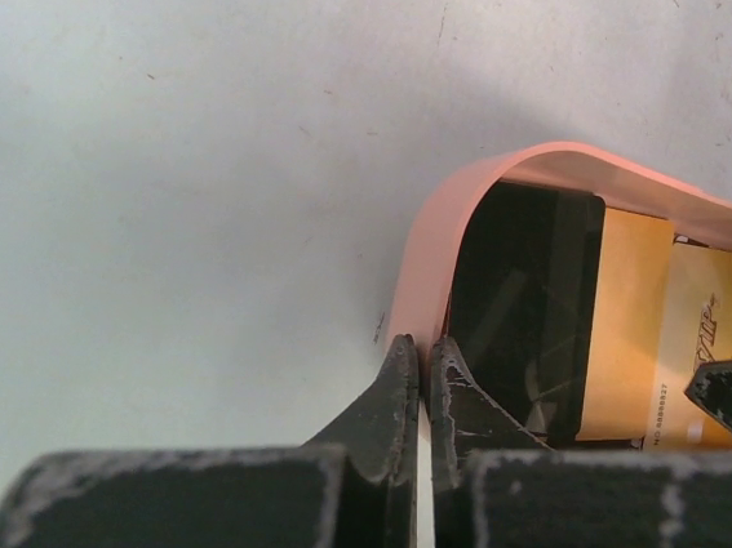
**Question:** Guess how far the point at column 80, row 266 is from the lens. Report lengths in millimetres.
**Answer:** 157 millimetres.

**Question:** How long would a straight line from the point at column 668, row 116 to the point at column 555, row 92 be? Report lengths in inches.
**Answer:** About 2.8 inches apart.

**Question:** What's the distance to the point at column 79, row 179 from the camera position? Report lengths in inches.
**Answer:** Looks like 6.3 inches.

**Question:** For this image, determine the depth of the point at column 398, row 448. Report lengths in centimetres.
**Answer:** About 7.7 centimetres.

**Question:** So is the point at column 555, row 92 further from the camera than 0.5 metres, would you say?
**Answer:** no

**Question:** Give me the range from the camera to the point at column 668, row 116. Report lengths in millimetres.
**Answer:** Maybe 254 millimetres.

